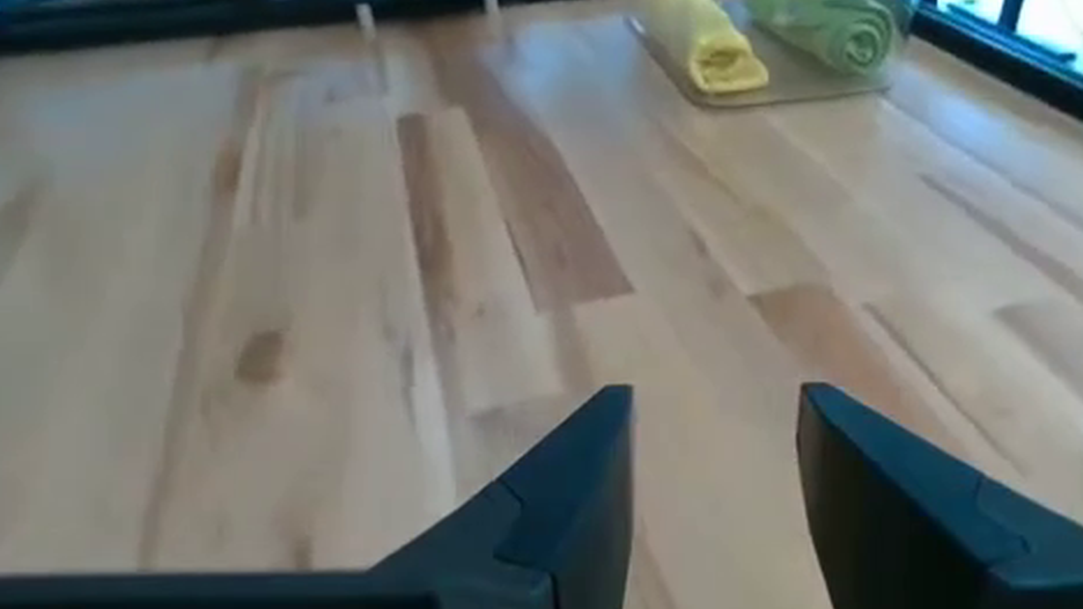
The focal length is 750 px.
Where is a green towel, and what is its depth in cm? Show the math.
Position in the image: (838, 19)
Edge pixels: (753, 17), (908, 14)
Span in pixels = sqrt((908 - 753)**2 + (17 - 14)**2) = 155 px
Real span ~ 11.0 cm
Distance from the camera = focal length * real span / span in pixels = 750 * 11.0 / 155 = 53.2 cm
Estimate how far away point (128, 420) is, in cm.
26.8
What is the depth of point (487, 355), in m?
0.30
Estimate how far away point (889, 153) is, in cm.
44.1
